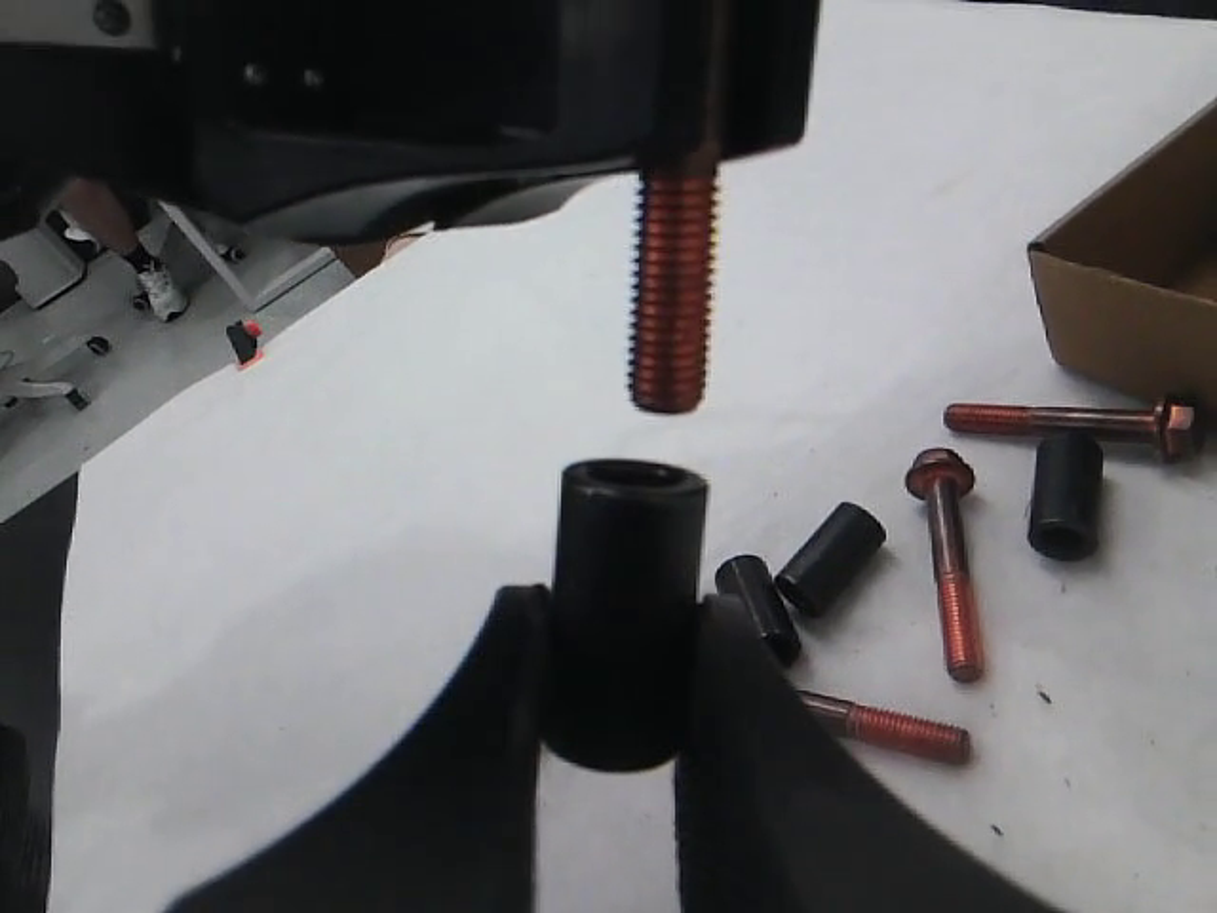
How broad is the sleeve? Give it in m.
0.017

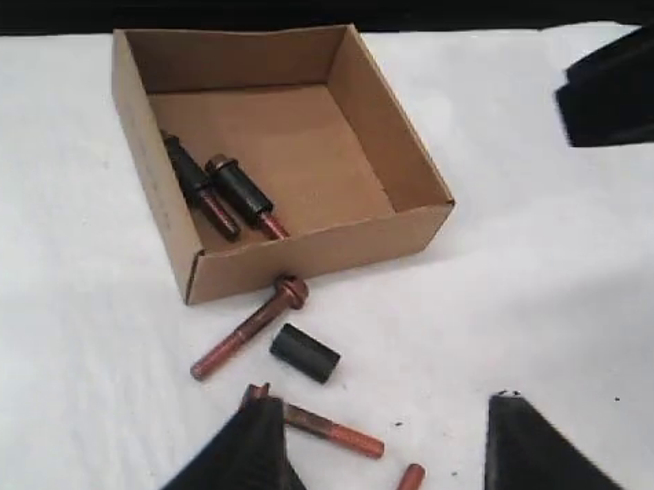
How broad is the black sleeve? Give it in m.
0.017

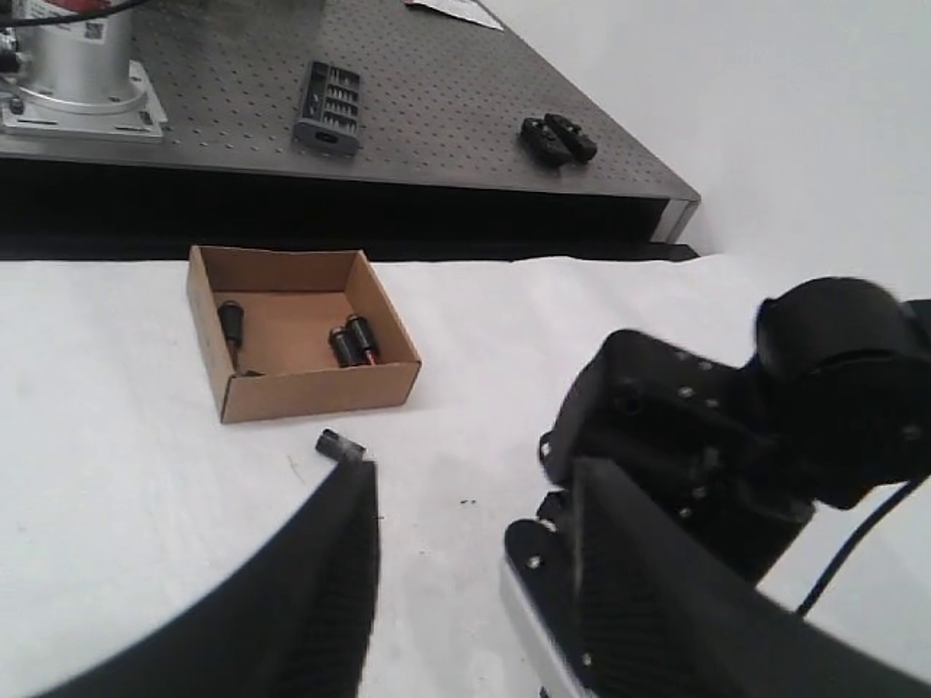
How broad is the shallow brown cardboard box? Give it in m.
0.159

